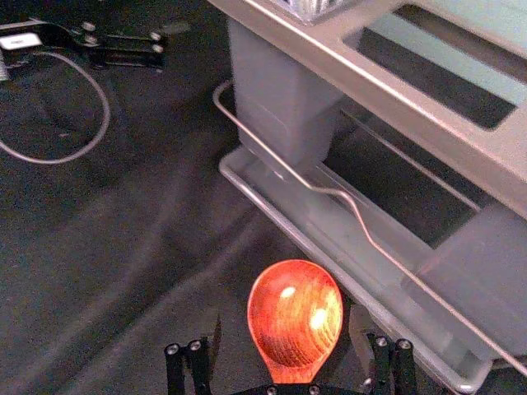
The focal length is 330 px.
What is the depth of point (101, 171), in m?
0.286
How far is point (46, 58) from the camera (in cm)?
35.9
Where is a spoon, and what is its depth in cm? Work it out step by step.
Location: (295, 300)
Edge pixels: (248, 321), (342, 321)
Size in pixels = 342 - 248 = 94 px
True size ~ 5.9 cm
Distance from the camera = focal length * true size / size in pixels = 330 * 5.9 / 94 = 20.7 cm
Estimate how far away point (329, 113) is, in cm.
19.6
